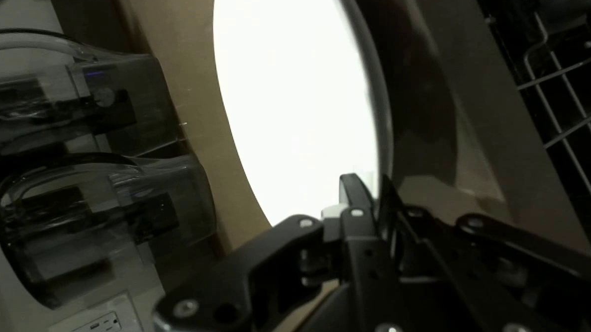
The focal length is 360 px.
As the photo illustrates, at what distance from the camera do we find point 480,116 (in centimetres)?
15.2

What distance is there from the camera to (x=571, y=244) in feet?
0.51

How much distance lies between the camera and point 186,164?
0.56m

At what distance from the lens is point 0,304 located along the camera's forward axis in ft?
1.91

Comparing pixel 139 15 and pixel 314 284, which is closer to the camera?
pixel 314 284

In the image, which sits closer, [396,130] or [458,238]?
[458,238]

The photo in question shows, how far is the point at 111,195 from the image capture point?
0.52 meters

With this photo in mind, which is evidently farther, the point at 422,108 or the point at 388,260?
the point at 422,108

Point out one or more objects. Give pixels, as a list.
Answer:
- top plate [299, 95]

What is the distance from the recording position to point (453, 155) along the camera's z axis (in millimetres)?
158

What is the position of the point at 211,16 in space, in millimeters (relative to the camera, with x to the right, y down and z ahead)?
(-79, -141, 345)

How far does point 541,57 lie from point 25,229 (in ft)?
1.97

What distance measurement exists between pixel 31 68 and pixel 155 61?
0.17 meters

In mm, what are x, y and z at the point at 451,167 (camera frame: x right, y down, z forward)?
(70, 1, 161)

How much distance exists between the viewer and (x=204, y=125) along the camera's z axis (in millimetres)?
487

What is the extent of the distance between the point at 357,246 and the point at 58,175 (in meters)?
0.49

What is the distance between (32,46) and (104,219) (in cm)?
25.4

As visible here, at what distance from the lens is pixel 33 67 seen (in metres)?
0.52
